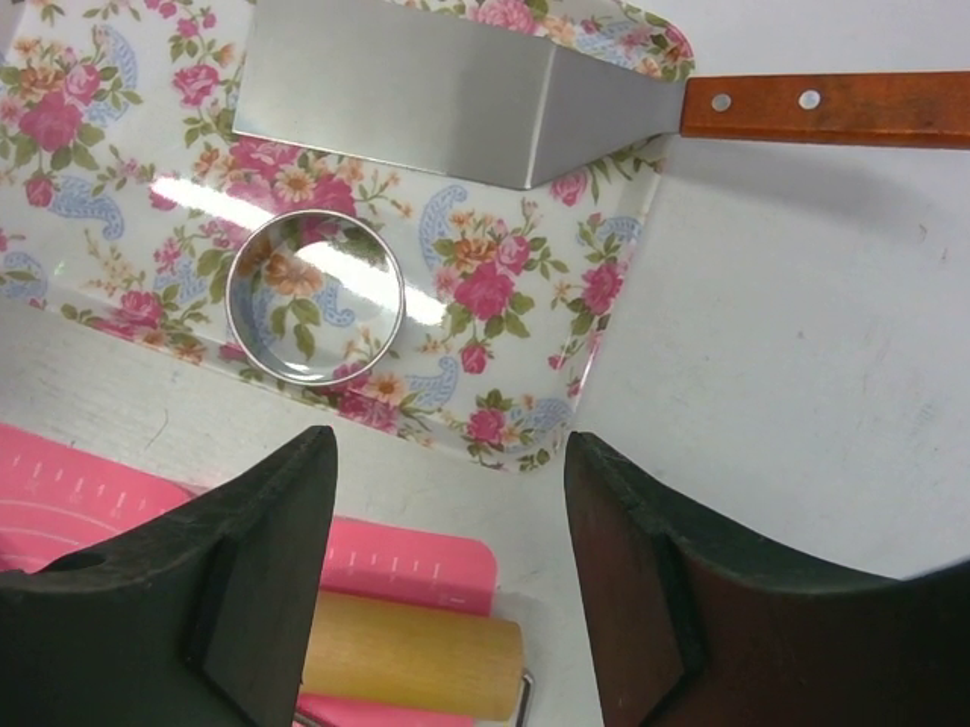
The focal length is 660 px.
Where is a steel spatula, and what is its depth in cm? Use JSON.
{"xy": [406, 87], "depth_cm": 29.3}
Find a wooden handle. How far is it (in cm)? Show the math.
Location: (946, 109)
Edges: (863, 75), (864, 144)
Size in the image = √((864 − 863)² + (144 − 75)²) = 69 px
Physical size ≈ 2.4 cm
Distance = focal length × physical size ÷ size in the image = 660 × 2.4 ÷ 69 = 23.0 cm
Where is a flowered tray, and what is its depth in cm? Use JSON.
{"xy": [85, 105], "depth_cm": 28.4}
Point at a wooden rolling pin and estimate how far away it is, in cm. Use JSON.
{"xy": [397, 655], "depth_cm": 26.0}
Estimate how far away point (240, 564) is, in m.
0.083
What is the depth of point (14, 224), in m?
0.283
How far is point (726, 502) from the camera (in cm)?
31.0
